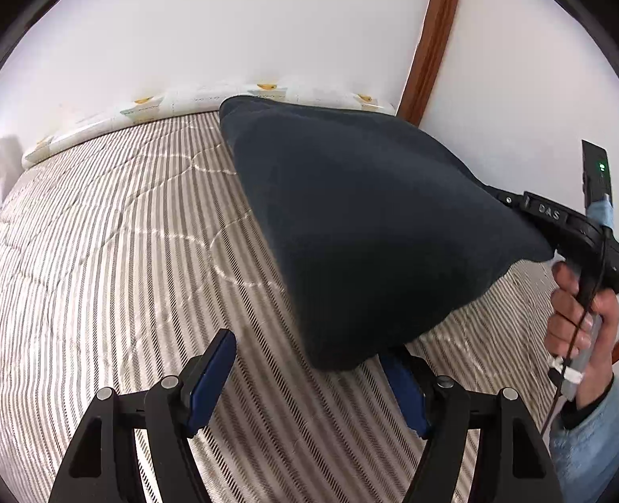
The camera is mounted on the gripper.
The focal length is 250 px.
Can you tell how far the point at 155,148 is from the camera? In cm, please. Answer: 26.4 centimetres
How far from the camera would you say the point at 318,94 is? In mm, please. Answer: 461 millimetres
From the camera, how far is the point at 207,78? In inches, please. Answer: 14.0 inches
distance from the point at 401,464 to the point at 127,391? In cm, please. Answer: 17.0 centimetres
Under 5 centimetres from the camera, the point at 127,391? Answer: no
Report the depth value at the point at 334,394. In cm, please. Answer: 12.4 centimetres
